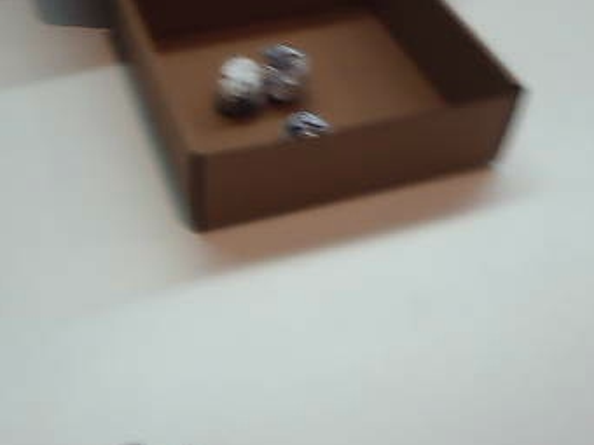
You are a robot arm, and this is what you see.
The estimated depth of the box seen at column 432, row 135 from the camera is 18.4 in.
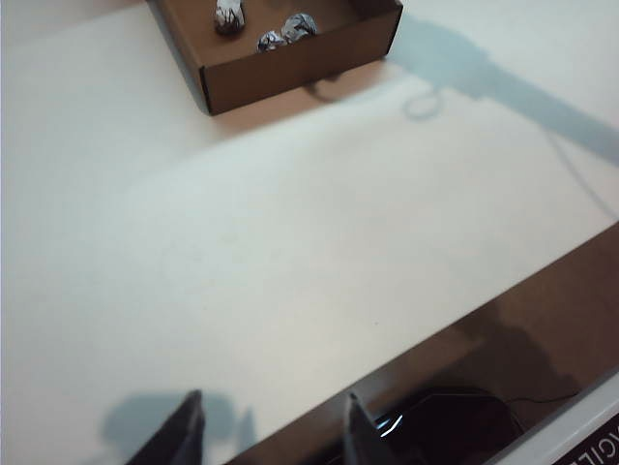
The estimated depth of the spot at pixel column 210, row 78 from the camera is 15.1 in.
